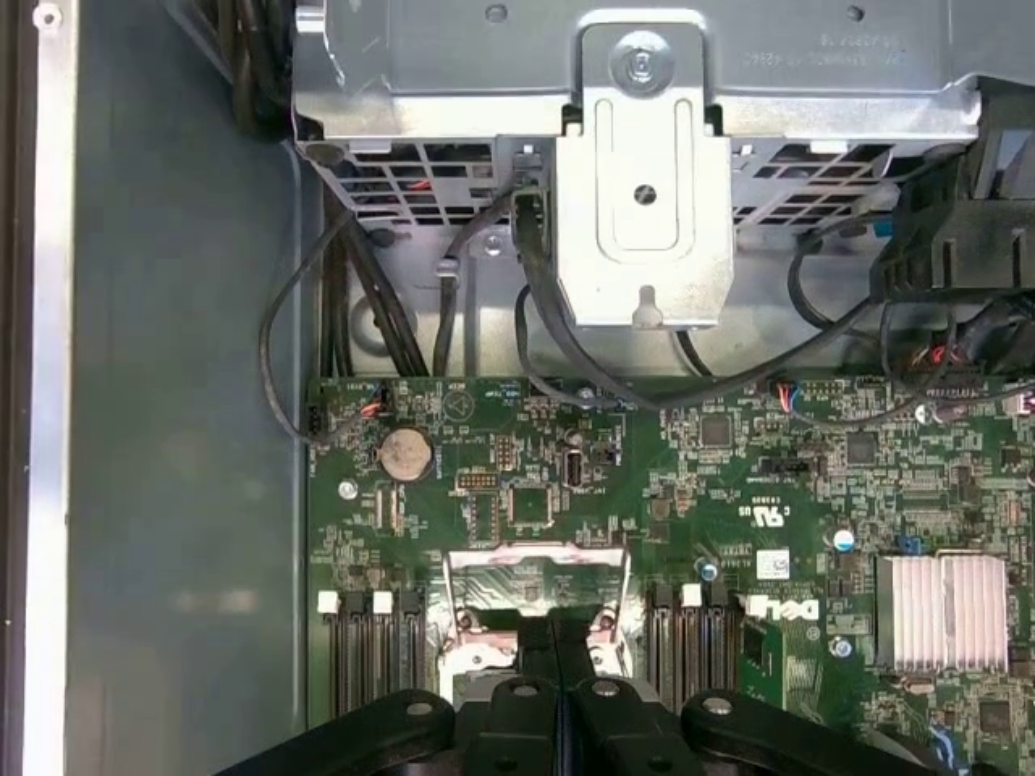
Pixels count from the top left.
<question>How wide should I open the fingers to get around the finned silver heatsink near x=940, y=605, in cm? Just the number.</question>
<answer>4.9</answer>
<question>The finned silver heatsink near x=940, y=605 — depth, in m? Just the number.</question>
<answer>0.244</answer>
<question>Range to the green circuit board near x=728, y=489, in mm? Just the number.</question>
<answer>255</answer>
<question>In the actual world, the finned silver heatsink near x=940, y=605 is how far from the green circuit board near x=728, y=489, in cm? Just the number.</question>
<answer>9.1</answer>
